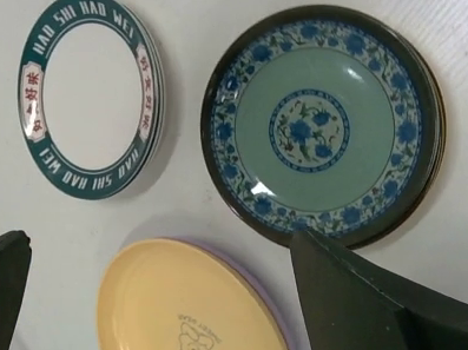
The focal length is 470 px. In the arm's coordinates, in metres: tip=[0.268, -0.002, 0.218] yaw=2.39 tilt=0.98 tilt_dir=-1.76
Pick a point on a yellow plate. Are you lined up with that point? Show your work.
Yellow plate: at (192, 345)
Spot straight below the gripper: (350, 186)
Offset right in the picture: about -0.130 m
Offset up in the picture: about -0.143 m
Picture right, in the arm's axes = (cos(yaw), sin(yaw)) = (cos(2.39), sin(2.39)) = (-0.731, 0.683)
Picture up, in the arm's axes = (-sin(yaw), cos(yaw)) = (-0.683, -0.731)
Move = offset right * picture right + offset up * picture up = -0.130 * (-0.731, 0.683) + (-0.143) * (-0.683, -0.731) = (0.193, 0.016) m
Target = tip + move = (0.268, -0.002) + (0.193, 0.016) = (0.461, 0.014) m
Distance to move = sqrt(0.193^2 + 0.016^2) = 0.194 m
Lined up (within 0.02 m)? 0.194 >= 0.02, so no
